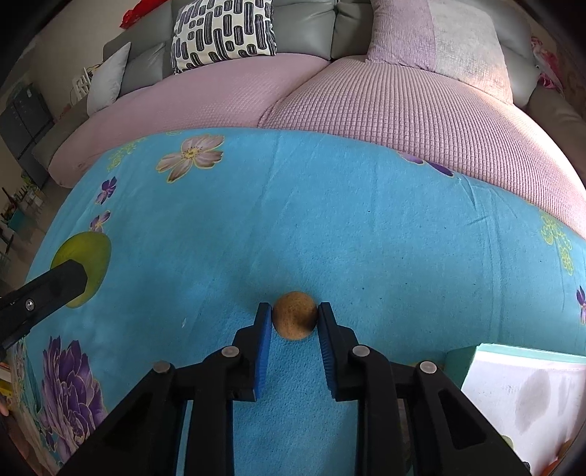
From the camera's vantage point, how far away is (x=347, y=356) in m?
0.078

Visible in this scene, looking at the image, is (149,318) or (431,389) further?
(149,318)

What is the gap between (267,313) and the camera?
0.110 metres

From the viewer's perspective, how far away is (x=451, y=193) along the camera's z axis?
6.08 inches

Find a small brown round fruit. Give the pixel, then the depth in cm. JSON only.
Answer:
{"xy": [295, 316], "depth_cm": 11.3}

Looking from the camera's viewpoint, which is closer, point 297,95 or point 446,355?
point 446,355

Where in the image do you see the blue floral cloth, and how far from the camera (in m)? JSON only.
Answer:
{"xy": [330, 227], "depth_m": 0.153}

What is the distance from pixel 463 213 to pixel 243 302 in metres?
0.183

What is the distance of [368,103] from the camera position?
9.57 inches

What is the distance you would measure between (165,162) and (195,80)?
1.264ft

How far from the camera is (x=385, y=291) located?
12.8 centimetres

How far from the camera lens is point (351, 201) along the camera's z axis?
0.527 ft

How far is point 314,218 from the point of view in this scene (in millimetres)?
158

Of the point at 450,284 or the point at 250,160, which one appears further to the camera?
the point at 250,160

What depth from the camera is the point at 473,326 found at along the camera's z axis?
10.6 centimetres

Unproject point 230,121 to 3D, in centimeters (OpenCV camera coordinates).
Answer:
(-9.8, -20.8, 30.4)

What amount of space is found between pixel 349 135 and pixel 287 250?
17.6cm

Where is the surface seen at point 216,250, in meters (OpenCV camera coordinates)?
(-0.054, -0.001, 0.155)

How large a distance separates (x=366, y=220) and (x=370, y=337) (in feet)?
0.261
